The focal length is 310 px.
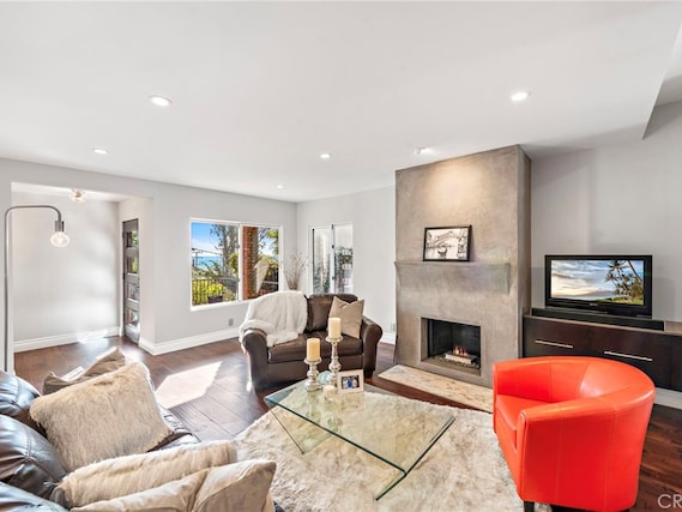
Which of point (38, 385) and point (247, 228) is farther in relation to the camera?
point (247, 228)

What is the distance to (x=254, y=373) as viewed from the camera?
10.9 feet

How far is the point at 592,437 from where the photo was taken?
57.9 inches

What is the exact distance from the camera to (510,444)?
1.74 metres

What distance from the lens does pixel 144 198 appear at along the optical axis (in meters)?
4.86

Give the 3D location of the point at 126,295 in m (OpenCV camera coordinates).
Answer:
(-3.83, 0.71, 5.77)

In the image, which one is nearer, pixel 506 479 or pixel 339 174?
pixel 506 479

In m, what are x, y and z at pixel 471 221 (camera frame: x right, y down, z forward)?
(1.48, -0.39, 3.44)

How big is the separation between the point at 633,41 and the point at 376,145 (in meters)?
1.98

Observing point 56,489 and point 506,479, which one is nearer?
point 56,489

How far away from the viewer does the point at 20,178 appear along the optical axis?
3740 millimetres

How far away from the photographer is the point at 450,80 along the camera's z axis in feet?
6.38

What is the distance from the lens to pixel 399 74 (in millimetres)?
1893

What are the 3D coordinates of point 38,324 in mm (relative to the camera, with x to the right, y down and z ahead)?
(-4707, 1070, 5093)

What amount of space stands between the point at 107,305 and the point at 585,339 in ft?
23.3

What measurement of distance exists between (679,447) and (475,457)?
1.56 metres

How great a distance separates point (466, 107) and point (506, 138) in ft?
2.91

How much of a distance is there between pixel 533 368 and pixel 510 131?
2.02 meters

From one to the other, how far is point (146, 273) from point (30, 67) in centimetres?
354

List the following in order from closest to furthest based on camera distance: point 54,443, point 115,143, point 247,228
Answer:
point 54,443 < point 115,143 < point 247,228

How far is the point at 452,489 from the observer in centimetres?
185

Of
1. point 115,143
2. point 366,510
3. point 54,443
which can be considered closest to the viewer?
point 54,443

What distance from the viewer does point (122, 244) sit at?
5.77 metres
